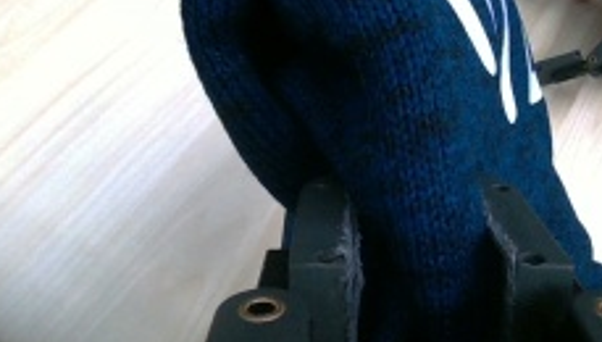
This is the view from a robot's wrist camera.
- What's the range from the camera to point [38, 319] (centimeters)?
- 31.2 centimeters
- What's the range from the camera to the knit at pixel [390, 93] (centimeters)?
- 8.4 centimeters
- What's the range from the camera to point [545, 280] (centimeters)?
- 7.3 centimeters
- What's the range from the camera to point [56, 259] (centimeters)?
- 32.4 centimeters
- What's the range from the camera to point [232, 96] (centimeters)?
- 10.2 centimeters
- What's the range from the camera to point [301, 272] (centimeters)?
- 7.7 centimeters
